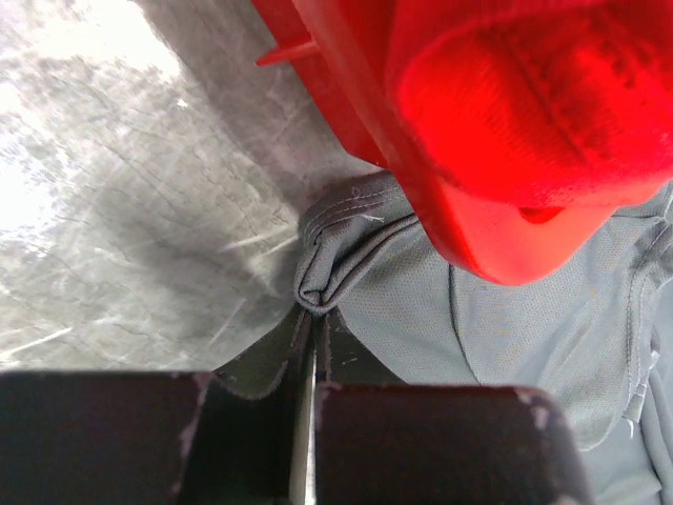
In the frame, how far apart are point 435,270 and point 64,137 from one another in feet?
0.436

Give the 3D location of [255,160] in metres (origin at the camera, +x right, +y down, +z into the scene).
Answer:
(-0.025, -0.030, 0.129)

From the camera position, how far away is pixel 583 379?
0.234 m

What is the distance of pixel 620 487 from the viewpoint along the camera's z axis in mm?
344

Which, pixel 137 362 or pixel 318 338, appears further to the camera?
pixel 137 362

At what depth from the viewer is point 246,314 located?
14.4 cm

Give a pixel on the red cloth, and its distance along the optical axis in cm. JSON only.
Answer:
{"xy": [526, 95], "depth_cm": 5.1}

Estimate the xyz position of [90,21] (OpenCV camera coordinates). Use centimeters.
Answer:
(-6.0, -5.8, 10.0)

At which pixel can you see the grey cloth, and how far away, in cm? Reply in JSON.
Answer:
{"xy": [326, 276], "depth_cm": 14.5}

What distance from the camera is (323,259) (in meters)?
0.141

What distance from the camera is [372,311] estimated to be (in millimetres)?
162

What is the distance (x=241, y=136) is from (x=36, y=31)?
54 millimetres

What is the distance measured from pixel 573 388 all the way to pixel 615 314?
0.048m

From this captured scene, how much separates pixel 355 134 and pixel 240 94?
36mm

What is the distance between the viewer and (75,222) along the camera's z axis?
0.368 ft

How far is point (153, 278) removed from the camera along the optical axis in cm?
12.6

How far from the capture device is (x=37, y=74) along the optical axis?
9.9 cm

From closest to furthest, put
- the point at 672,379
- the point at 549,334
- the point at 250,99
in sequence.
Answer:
the point at 250,99
the point at 549,334
the point at 672,379

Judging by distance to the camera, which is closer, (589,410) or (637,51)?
(637,51)
